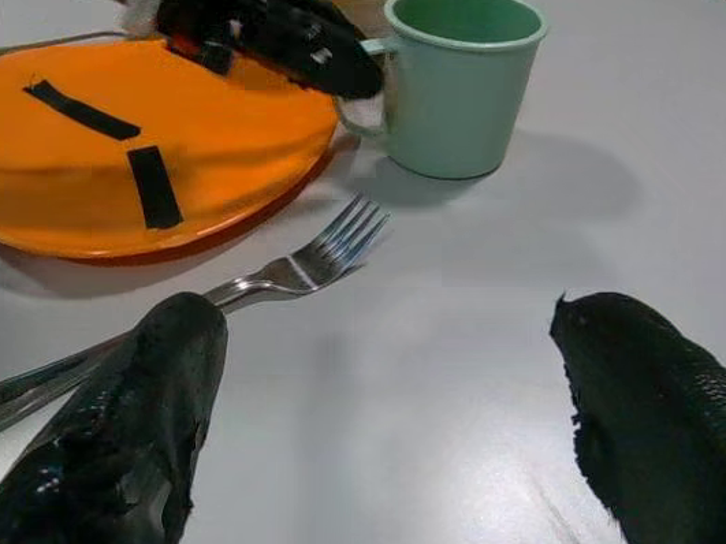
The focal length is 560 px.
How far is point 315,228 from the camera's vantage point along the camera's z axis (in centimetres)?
28.1

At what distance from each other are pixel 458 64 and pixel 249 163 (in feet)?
0.410

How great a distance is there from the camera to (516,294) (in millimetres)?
257

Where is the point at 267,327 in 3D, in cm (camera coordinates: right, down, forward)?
(-4.1, 2.4, 23.9)

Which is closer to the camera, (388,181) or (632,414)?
(632,414)

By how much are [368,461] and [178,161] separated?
201mm

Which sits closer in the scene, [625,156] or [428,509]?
[428,509]

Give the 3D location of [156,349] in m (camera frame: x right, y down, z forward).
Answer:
(-0.028, 0.011, 0.076)

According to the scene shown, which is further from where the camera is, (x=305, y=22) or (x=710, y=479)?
(x=305, y=22)

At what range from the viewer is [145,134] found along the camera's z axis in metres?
0.328

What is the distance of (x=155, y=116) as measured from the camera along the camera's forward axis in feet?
1.116

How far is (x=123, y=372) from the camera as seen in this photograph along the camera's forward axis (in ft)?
0.228

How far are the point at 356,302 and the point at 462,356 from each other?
0.052 meters

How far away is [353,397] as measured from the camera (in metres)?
0.219

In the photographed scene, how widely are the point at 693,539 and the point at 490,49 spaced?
245mm

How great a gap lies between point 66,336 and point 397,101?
7.91 inches

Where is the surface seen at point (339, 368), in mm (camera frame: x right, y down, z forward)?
(-9, 39, 227)

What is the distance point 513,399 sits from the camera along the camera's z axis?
222mm

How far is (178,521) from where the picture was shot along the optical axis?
75mm

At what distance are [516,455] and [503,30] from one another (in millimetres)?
242

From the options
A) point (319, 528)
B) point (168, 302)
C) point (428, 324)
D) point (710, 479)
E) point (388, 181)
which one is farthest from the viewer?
point (388, 181)

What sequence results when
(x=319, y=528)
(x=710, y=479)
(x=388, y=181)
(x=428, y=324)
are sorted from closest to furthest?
1. (x=710, y=479)
2. (x=319, y=528)
3. (x=428, y=324)
4. (x=388, y=181)

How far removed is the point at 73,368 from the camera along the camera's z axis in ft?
0.713
